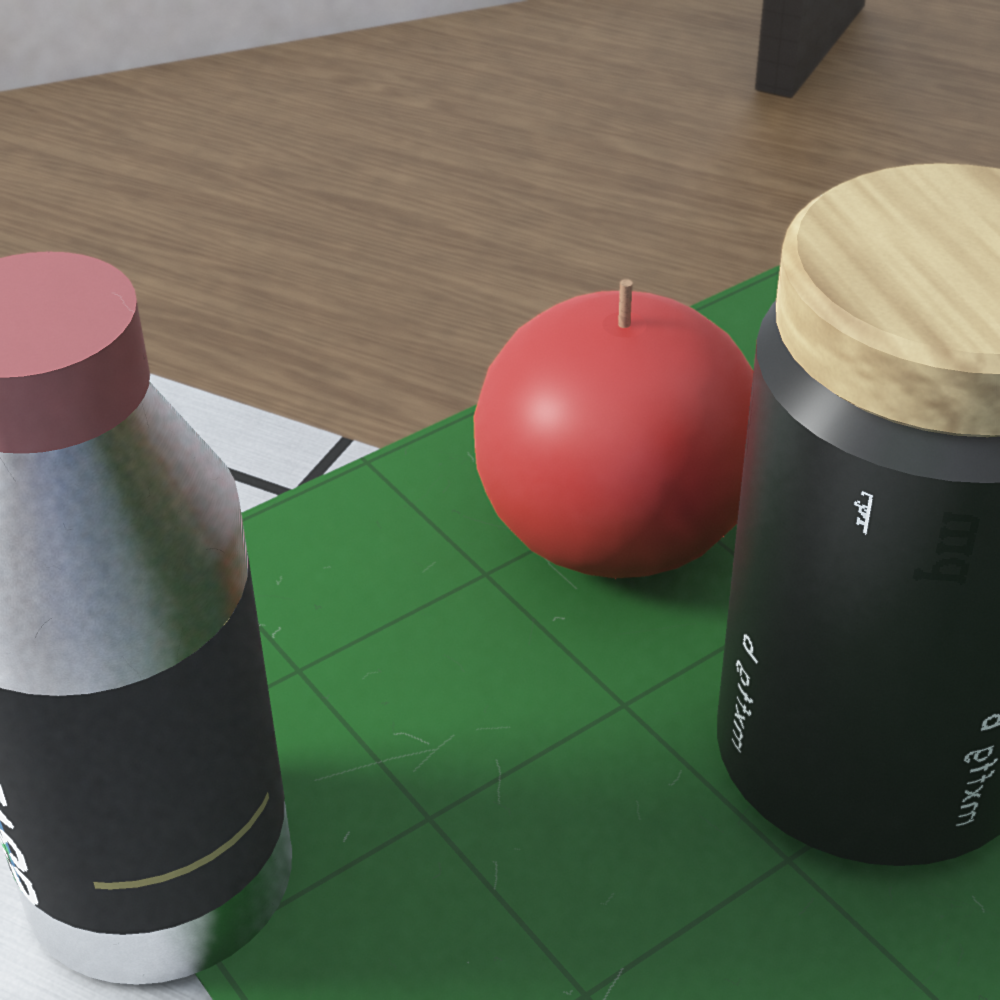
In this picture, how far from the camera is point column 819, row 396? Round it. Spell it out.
twenty-six centimetres

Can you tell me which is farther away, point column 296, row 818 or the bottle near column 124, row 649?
point column 296, row 818

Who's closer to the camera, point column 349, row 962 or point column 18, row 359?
point column 18, row 359

